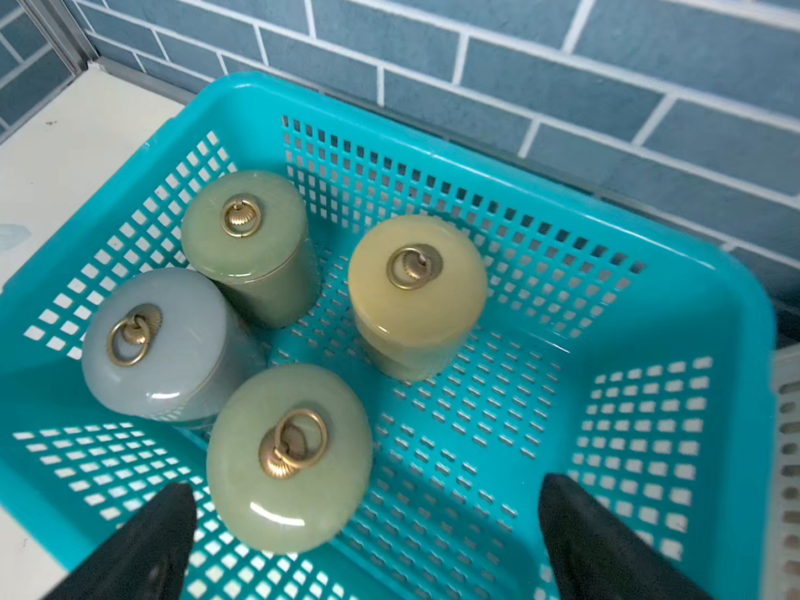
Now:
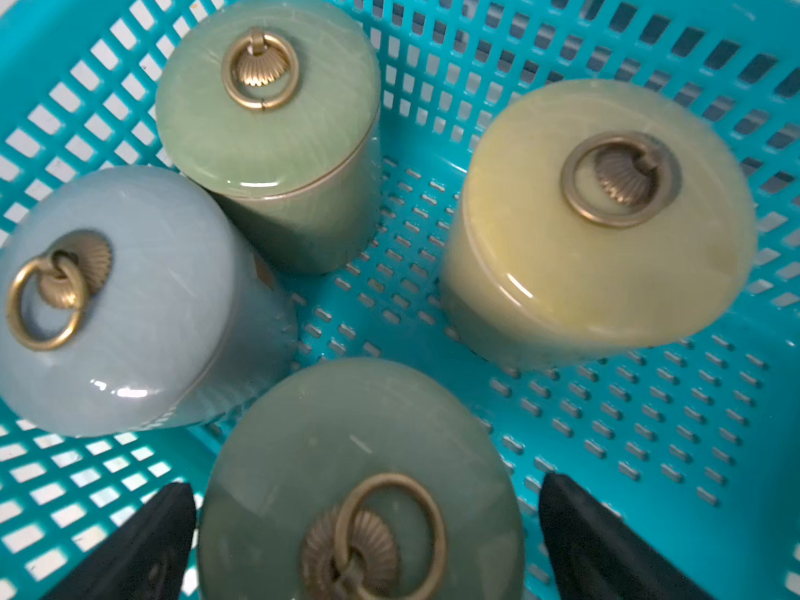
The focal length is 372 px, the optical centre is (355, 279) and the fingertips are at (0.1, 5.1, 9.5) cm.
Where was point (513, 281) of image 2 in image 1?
[374, 323]
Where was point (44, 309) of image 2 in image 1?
[125, 345]
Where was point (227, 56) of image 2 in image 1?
[223, 210]
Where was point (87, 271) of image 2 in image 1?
[150, 324]
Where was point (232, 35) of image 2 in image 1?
[225, 198]
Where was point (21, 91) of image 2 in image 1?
[106, 229]
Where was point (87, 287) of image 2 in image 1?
[150, 333]
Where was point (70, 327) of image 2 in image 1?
[141, 354]
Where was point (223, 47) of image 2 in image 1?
[220, 204]
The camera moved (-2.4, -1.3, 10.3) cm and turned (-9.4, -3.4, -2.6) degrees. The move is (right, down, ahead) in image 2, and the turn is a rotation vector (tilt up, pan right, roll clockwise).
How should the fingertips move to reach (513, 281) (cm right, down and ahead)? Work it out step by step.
Same point in image 1: (374, 323)
Lens distortion: small
With the camera's turn undone = (374, 323) rotated by (9.4, 3.4, 2.6) degrees = (395, 263)
Parallax in x = 395 - 513 = -118 px
Pixels from centre = 395 - 355 = 40 px
Depth = (focal length * move right - pixels from centre * move ahead) / parallax = (372 * (-2.4) - 40 * 10.3) / (-118) = (-892.8 - 412) / (-118) = -1304.8 / (-118) = 11.1 cm
Right of the camera = (x - centre x) * depth / focal length = (513 - 355) * 11.1 / 372 = 4.7 cm
Down from the camera = (y - centre y) * depth / focal length = (281 - 279) * 11.1 / 372 = 0.1 cm
Offset = (right, down, depth) - fingertips = (4.7, 0.1, 11.1) - (0.1, 5.1, 9.5) = (4.6, -5.0, 1.6) cm
Would closing now pinch that exact spot? no
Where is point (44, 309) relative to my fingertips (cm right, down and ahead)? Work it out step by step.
Same point in image 1: (125, 345)
Lens distortion: small
With the camera's turn undone = (125, 345) rotated by (9.4, 3.4, 2.6) degrees = (156, 273)
Parallax in x = 156 - 44 = 112 px
Pixels from centre = 156 - 355 = -199 px
Depth = (focal length * move right - pixels from centre * move ahead) / parallax = (372 * (-2.4) - (-199) * 10.3) / 112 = (-892.8 - (-2049.7)) / 112 = 1156.9 / 112 = 10.3 cm
Right of the camera = (x - centre x) * depth / focal length = (44 - 355) * 10.3 / 372 = -8.6 cm
Down from the camera = (y - centre y) * depth / focal length = (309 - 279) * 10.3 / 372 = 0.8 cm
Offset = (right, down, depth) - fingertips = (-8.6, 0.8, 10.3) - (0.1, 5.1, 9.5) = (-8.7, -4.3, 0.8) cm
Would closing now pinch that exact spot? no
